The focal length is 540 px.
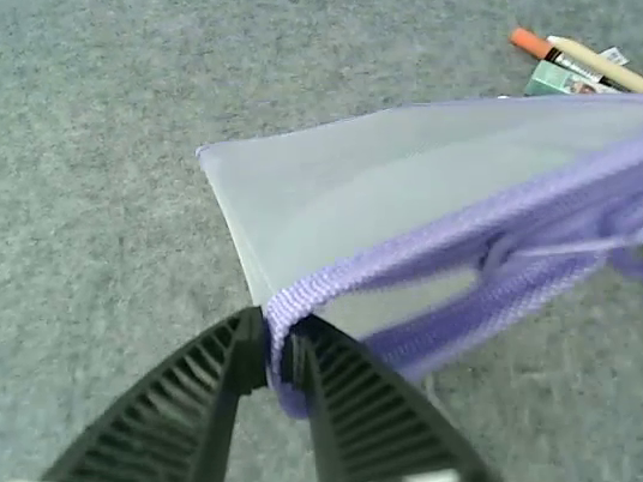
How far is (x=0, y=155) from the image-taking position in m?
0.316

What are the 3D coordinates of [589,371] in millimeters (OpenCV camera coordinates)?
(132, 64, 277)

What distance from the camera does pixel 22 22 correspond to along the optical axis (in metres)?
0.355

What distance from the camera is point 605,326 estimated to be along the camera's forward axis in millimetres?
285

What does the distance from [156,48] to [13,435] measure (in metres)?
0.242

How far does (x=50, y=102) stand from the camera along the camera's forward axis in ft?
1.085

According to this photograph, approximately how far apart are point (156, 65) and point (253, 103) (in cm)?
7.0

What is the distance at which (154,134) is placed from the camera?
0.324m

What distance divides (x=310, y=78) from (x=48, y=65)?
16.9cm

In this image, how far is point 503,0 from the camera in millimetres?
369

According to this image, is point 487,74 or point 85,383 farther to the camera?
point 487,74

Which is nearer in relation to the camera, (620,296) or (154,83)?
(620,296)

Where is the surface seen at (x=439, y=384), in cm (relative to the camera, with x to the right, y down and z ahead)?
(5.8, 7.1, 27.3)

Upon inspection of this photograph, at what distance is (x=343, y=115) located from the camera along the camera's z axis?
332 mm

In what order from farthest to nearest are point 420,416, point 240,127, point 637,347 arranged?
1. point 240,127
2. point 637,347
3. point 420,416

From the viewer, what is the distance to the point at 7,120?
0.326 m

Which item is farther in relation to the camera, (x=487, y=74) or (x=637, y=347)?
(x=487, y=74)

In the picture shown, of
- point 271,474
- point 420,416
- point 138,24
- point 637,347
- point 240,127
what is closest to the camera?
point 420,416

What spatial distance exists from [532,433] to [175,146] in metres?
0.245

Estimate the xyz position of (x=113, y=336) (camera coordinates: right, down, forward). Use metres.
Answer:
(-0.108, 0.049, 0.277)

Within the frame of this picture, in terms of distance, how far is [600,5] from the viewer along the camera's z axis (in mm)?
368

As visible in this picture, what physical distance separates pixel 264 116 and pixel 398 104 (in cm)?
8.3
